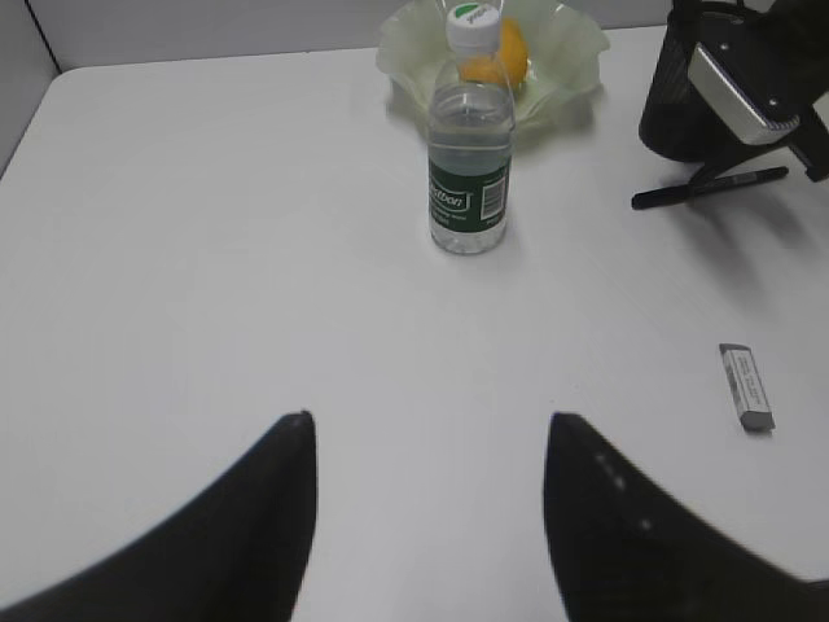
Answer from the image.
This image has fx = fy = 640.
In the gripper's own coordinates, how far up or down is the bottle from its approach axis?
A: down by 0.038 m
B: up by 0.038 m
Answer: B: up by 0.038 m
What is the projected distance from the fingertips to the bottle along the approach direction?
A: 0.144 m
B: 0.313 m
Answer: B: 0.313 m
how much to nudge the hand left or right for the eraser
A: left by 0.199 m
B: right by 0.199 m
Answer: B: right by 0.199 m
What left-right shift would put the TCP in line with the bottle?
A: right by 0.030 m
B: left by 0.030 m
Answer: A: right by 0.030 m
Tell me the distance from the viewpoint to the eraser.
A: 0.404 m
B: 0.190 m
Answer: A: 0.404 m
